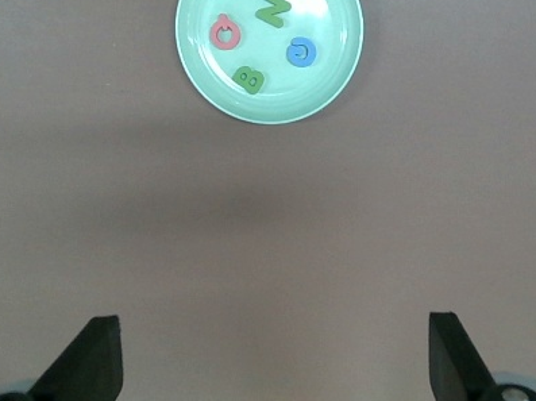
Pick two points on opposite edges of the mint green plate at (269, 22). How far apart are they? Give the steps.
Real size ≈ 19.7 cm
Edge pixels: (176, 29), (362, 29)
Apparent size = 362 - 176 = 186 px
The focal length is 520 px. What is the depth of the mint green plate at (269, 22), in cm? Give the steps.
Depth = focal length · real size / apparent size = 520 · 19.7 / 186 = 55.1 cm
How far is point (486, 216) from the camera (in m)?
0.605
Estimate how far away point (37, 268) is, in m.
0.628
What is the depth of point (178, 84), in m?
0.587
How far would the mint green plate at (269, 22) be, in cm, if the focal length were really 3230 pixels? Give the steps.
Depth = focal length · real size / apparent size = 3230 · 19.7 / 186 = 342.1 cm
